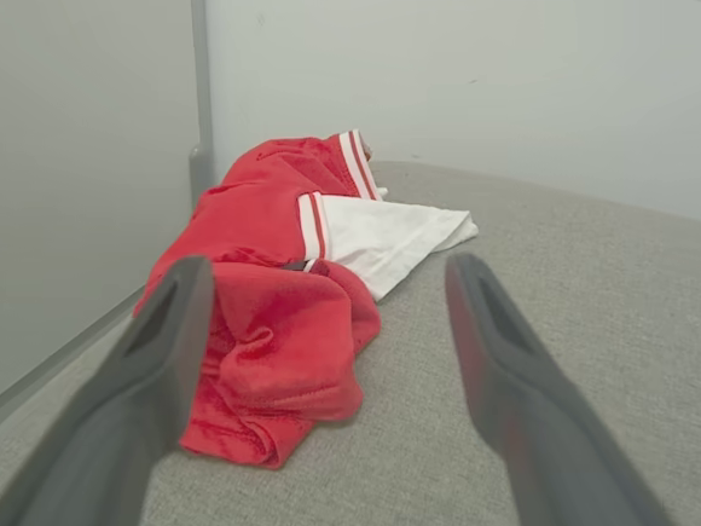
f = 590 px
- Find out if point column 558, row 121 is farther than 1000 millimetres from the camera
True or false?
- False
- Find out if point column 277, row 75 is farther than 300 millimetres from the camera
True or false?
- True
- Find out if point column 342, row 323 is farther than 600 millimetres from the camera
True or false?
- False
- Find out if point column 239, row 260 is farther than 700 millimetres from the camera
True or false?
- False
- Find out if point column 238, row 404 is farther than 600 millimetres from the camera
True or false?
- False
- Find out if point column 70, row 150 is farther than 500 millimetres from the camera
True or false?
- True
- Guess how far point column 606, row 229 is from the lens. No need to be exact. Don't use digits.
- Four hundred fifty-four millimetres
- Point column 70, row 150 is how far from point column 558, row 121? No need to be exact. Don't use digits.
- Five hundred fifty-nine millimetres
